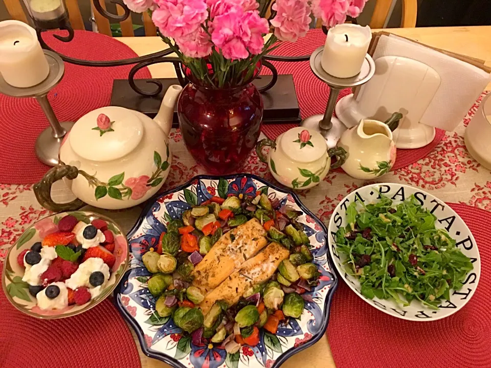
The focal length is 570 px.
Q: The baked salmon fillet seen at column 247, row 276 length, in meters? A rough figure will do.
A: Looks like 0.15m.
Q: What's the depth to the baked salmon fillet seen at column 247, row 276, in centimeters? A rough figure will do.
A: I'd estimate 84cm.
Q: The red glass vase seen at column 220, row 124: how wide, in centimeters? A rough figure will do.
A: 13cm wide.
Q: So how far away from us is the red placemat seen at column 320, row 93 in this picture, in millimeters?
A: 1114mm from the camera.
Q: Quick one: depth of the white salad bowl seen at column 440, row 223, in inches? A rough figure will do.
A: Around 36in.
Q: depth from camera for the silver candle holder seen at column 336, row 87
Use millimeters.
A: It's roughly 916mm from the lens.
